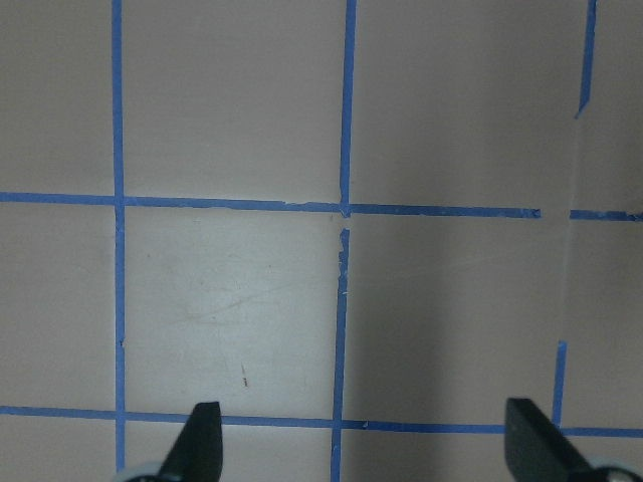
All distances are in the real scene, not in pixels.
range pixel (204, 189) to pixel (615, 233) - 0.435 meters
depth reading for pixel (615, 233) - 0.488 meters
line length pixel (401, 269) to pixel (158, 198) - 0.269 meters
